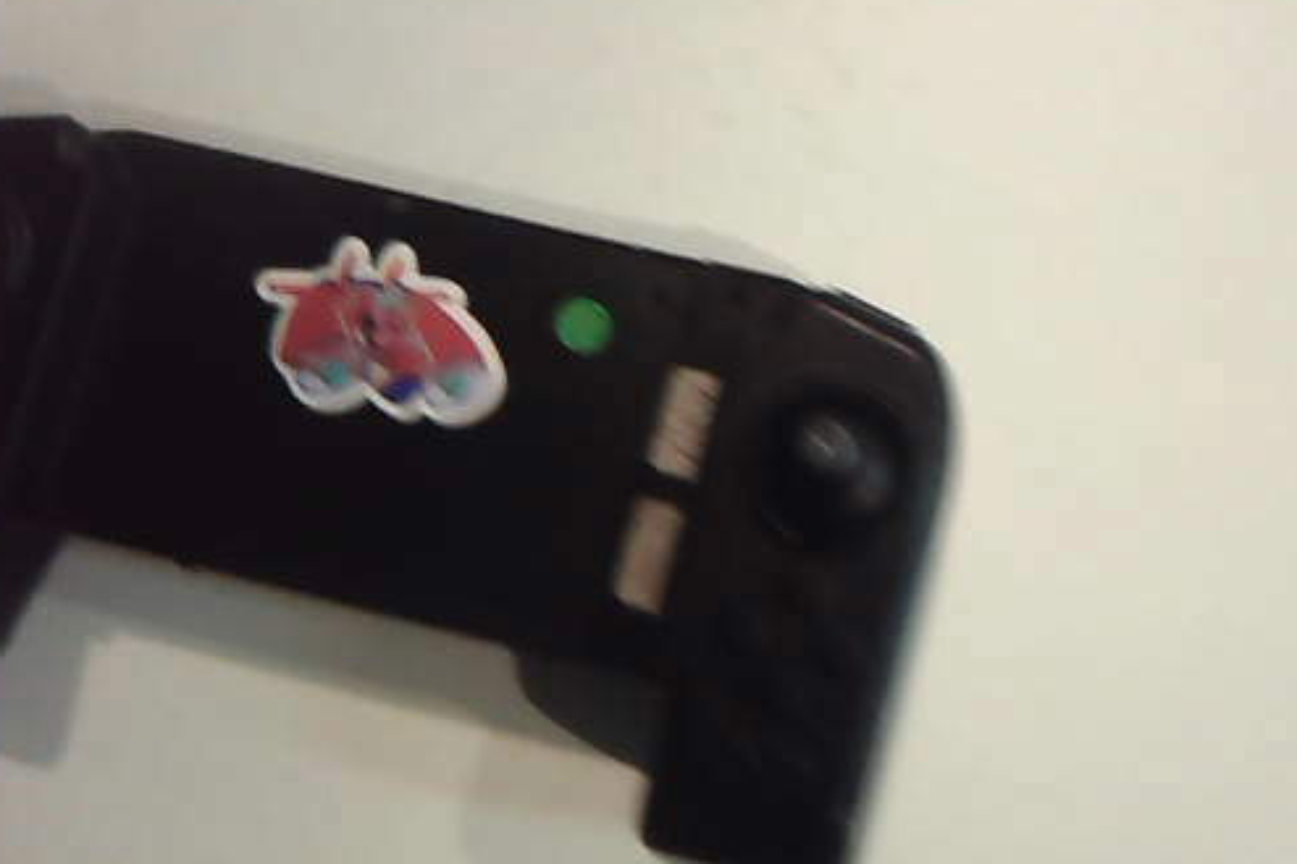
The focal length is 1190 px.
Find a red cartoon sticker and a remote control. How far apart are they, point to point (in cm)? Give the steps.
Red cartoon sticker: pixel (387, 334), depth ≈ 22.7 cm
Remote control: pixel (631, 460), depth ≈ 22.3 cm
Offset across the image ≈ 5.3 cm
Depth offset = 22.7 - 22.3 = 0.4 cm
Distance = √(offset across the image² + depth offset²) = √(5.3² + 0.4²) = 5.3 cm
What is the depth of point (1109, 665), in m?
0.243
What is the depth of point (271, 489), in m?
0.229
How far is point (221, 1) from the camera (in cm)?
25.5
